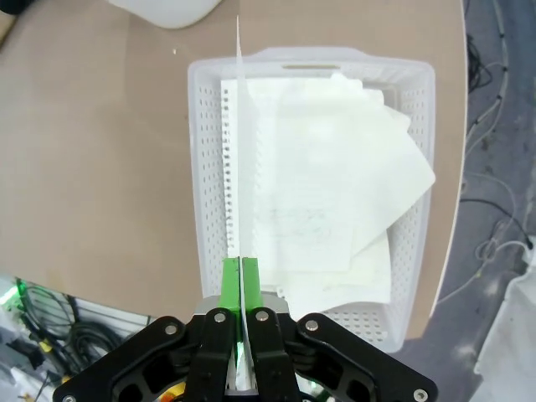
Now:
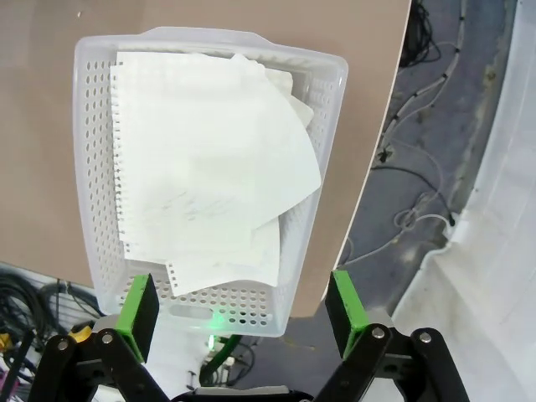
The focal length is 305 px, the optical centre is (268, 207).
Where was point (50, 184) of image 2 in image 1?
[152, 217]
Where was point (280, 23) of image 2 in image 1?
[364, 48]
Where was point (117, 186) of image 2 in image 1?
[228, 211]
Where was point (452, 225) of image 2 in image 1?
[530, 249]
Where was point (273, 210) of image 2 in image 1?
[381, 221]
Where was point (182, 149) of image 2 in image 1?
[293, 169]
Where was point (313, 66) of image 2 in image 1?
[403, 77]
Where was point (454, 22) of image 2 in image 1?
[496, 40]
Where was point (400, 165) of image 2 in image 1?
[474, 196]
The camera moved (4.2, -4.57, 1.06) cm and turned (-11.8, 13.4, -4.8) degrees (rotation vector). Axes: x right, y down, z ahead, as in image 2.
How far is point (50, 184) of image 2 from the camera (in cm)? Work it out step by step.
In image 1: (152, 217)
Lens distortion: too large to triangulate
Depth by eye ≈ 30.6 cm
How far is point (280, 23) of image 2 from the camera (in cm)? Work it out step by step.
In image 1: (364, 48)
Lens distortion: too large to triangulate
Depth by eye ≈ 24.8 cm
